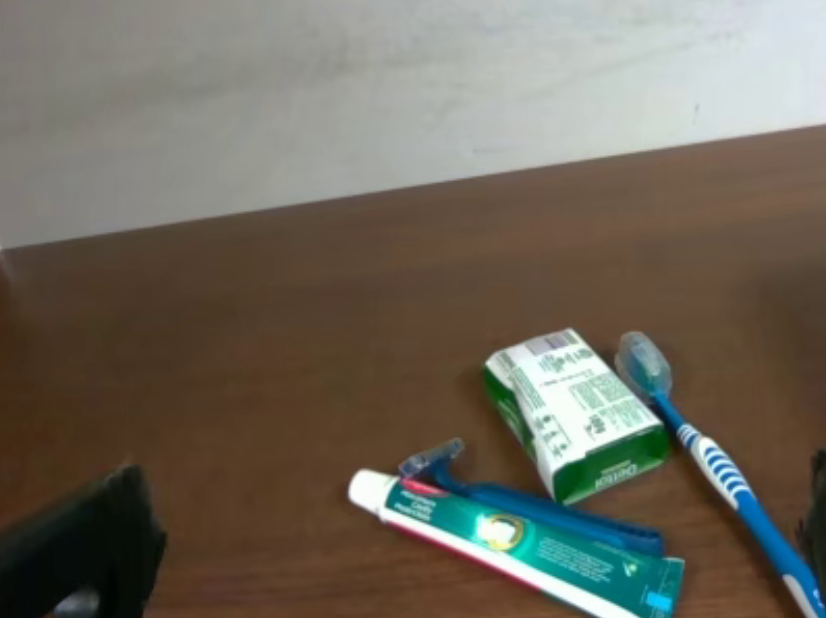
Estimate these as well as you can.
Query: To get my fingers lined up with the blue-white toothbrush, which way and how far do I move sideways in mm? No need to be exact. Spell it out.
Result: Right seventy-eight millimetres.
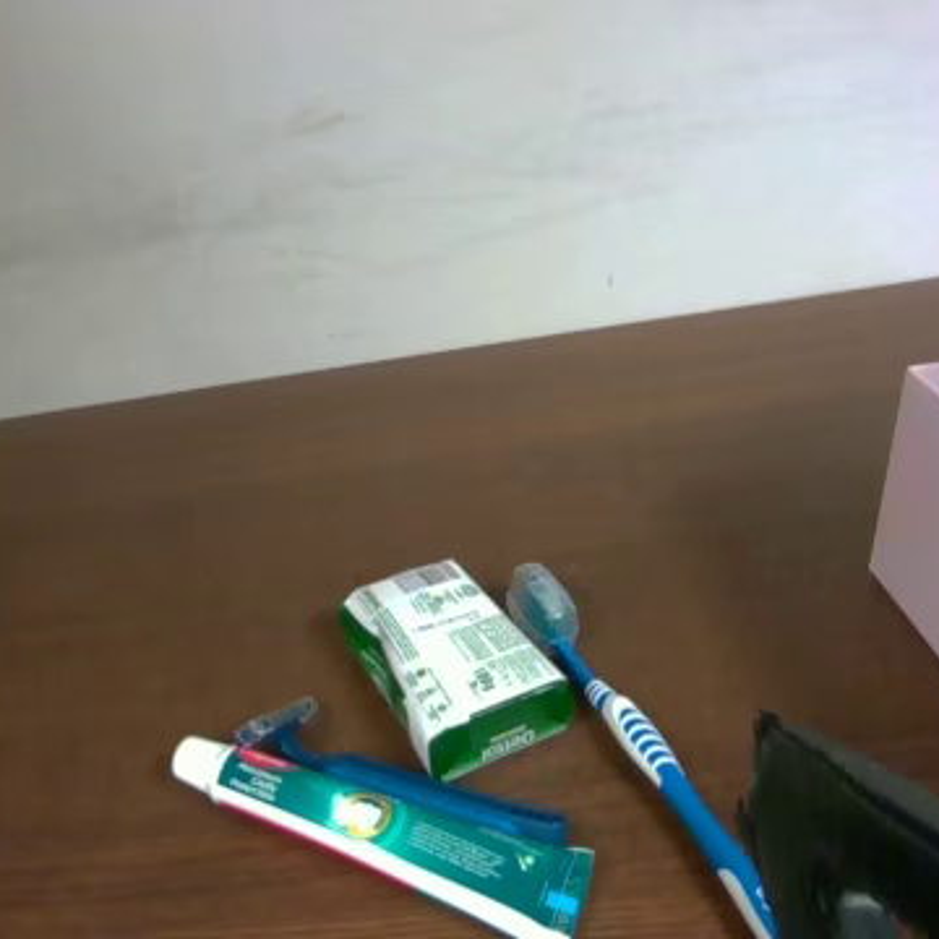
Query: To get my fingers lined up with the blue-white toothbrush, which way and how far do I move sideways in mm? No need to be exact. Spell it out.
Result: Right seventy-eight millimetres.
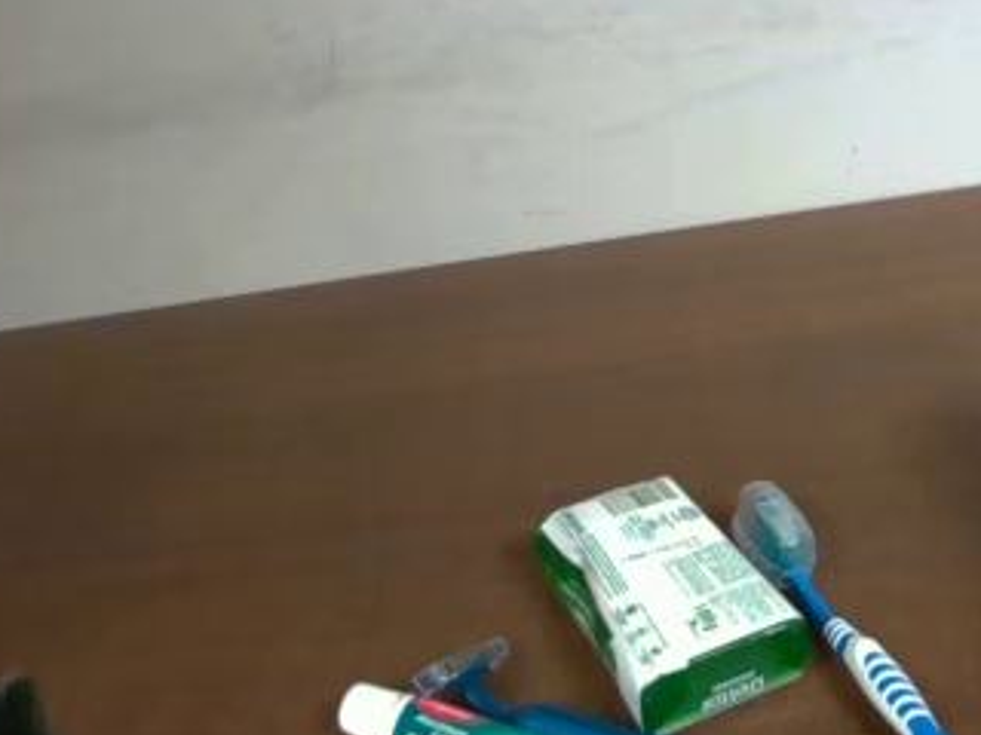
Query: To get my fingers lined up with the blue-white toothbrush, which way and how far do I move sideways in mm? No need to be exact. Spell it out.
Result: Right seventy-seven millimetres.
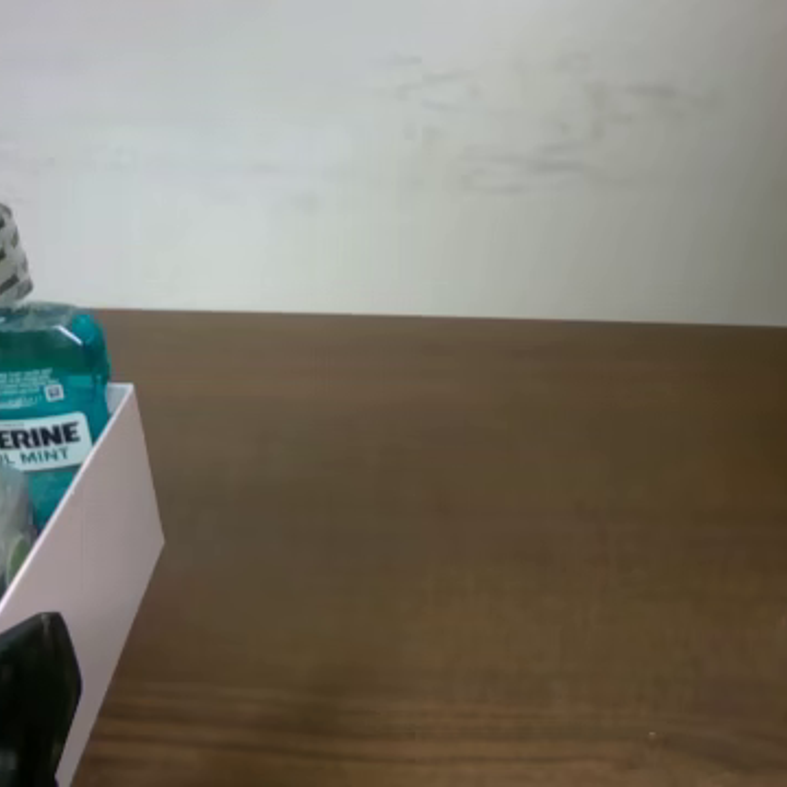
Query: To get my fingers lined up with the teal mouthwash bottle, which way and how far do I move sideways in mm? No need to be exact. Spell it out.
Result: Left one hundred fifty-nine millimetres.
